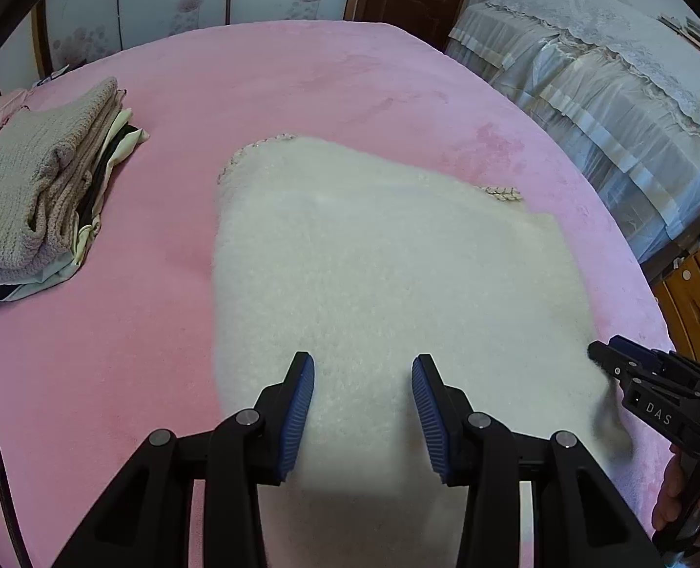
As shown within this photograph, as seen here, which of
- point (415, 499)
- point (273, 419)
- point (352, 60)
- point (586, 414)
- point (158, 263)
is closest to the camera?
point (273, 419)

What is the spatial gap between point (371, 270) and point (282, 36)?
87.5 centimetres

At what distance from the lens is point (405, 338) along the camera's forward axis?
14.0 centimetres

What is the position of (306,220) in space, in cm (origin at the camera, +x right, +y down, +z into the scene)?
(-2.5, -3.6, 16.8)

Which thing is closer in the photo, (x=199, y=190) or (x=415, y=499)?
(x=415, y=499)

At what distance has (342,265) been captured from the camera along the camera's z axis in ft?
0.51

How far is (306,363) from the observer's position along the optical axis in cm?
10.5

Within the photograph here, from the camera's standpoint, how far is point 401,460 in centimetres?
10.6

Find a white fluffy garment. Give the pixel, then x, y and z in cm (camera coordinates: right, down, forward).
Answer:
(360, 269), at (0.5, -0.8, 15.6)

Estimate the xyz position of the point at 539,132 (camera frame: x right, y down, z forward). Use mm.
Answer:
(380, -307, 465)

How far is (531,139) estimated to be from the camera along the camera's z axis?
0.43 meters

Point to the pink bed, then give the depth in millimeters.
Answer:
(311, 84), 410 millimeters

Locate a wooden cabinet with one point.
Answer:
[696, 298]

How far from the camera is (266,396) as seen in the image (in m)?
0.09

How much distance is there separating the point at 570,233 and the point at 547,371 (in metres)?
0.25

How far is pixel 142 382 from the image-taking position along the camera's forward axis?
151 mm

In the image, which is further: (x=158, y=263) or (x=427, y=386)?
(x=158, y=263)

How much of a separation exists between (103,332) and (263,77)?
0.47 meters

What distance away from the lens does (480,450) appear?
63 millimetres

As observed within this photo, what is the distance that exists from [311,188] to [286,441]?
0.15 m
